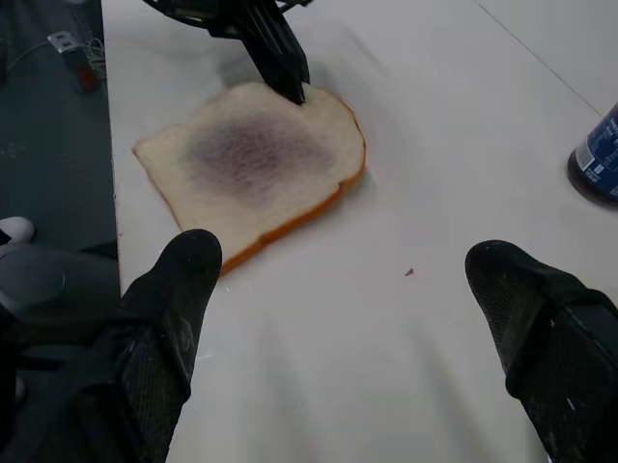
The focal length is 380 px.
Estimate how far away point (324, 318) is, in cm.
21.1
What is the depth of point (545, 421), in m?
0.072
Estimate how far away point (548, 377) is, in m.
0.070
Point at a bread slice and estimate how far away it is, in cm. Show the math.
Position in the image: (256, 163)
Edges: (173, 212), (347, 106)
Size in the image = sqrt((347 - 173)**2 + (212 - 106)**2) = 204 px
Physical size ~ 14.1 cm
Distance from the camera = focal length * physical size / size in the image = 380 * 14.1 / 204 = 26.3 cm
